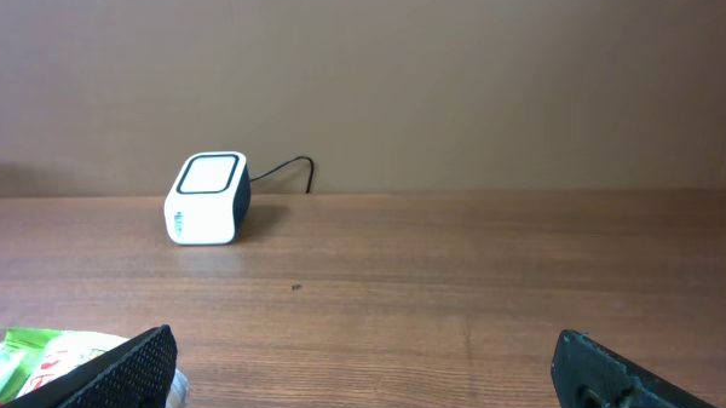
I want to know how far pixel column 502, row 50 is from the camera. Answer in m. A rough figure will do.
Around 0.53 m.
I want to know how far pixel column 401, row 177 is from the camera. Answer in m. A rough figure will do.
Around 0.63 m.
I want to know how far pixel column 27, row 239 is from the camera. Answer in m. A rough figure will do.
Around 0.55 m.
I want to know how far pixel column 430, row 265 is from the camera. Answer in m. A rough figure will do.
Around 0.45 m.
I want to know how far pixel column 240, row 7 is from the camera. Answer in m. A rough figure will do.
Around 0.53 m.
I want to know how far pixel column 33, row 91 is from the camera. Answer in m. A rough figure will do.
Around 0.61 m.
